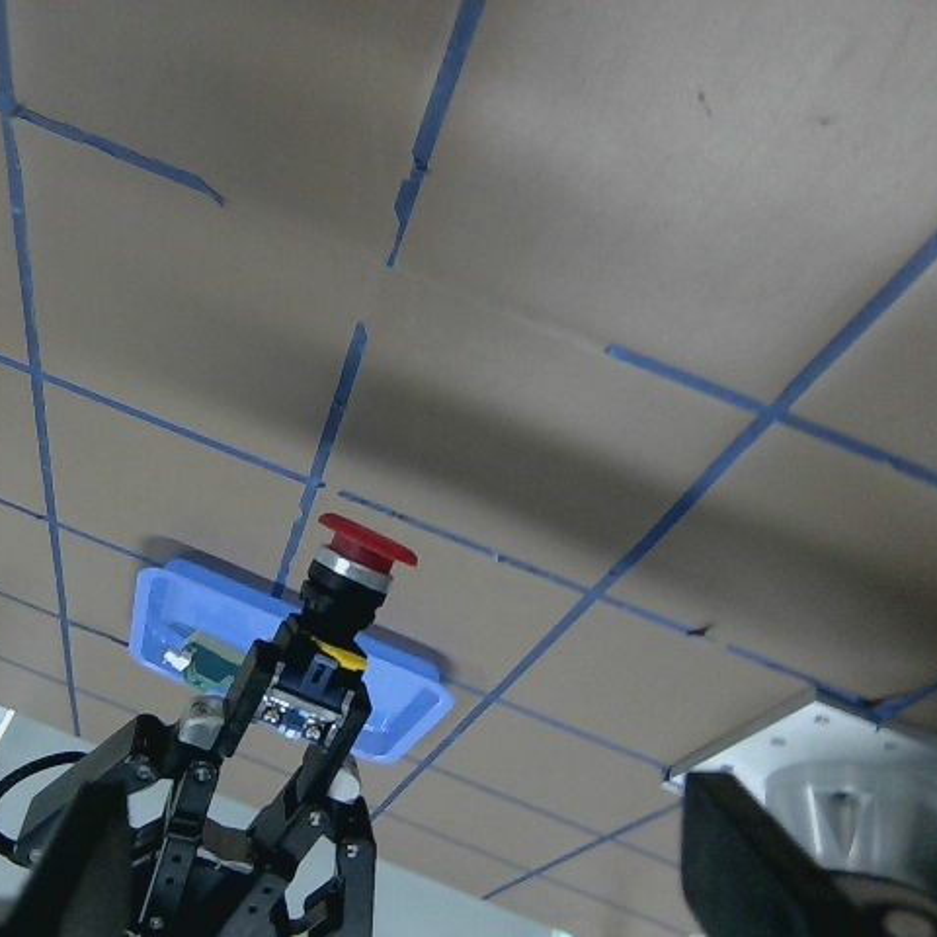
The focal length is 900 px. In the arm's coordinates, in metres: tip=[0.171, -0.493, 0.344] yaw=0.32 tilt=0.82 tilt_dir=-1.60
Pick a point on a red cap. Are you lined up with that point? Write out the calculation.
Red cap: at (358, 545)
Going straight down, the gripper lands at: (652, 14)
Gap right in the image ≈ -0.054 m
Gap up in the image ≈ -0.122 m
Image right, in the arm's axes = (cos(yaw), sin(yaw)) = (cos(0.32), sin(0.32)) = (0.949, 0.315)
Image up, in the arm's axes = (-sin(yaw), cos(yaw)) = (-0.315, 0.949)
Move = gap right * image right + gap up * image up = -0.054 * (0.949, 0.315) + (-0.122) * (-0.315, 0.949) = (-0.013, -0.133) m
Goal = tip + move = (0.171, -0.493) + (-0.013, -0.133) = (0.158, -0.626) m
Length of the move = sqrt((-0.013)^2 + (-0.133)^2) = 0.134 m
Lined up (within 0.02 m)? 0.134 >= 0.02, so no
